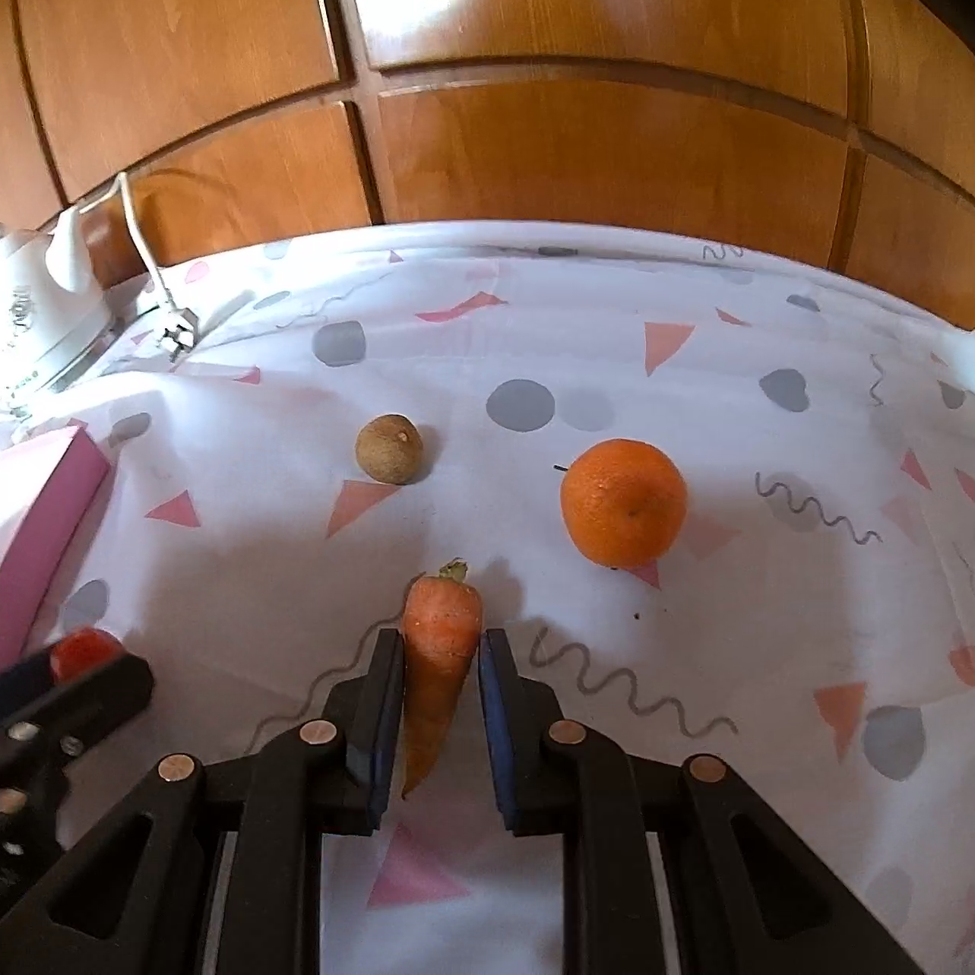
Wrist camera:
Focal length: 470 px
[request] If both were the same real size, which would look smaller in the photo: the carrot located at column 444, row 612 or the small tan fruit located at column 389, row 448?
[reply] The small tan fruit.
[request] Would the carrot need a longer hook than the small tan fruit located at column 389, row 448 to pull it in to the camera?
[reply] No.
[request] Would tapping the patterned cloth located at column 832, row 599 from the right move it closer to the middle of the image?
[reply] Yes.
